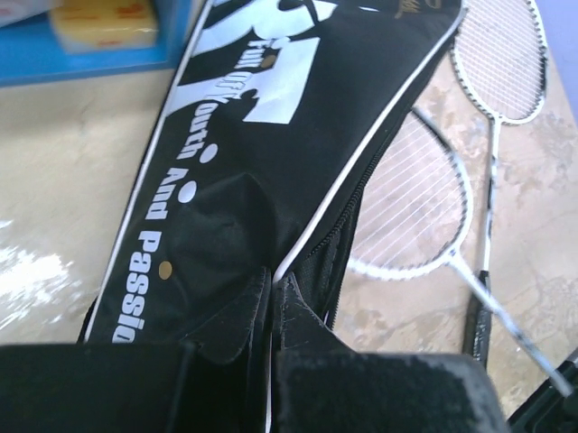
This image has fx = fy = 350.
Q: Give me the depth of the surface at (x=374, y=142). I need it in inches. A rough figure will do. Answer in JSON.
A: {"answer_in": 6}
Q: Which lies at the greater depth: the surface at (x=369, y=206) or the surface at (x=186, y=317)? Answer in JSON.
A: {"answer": "surface at (x=369, y=206)"}
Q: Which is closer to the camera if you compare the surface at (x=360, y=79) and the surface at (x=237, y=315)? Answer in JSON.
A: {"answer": "surface at (x=237, y=315)"}
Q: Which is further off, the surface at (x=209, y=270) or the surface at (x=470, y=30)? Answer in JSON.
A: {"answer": "surface at (x=470, y=30)"}
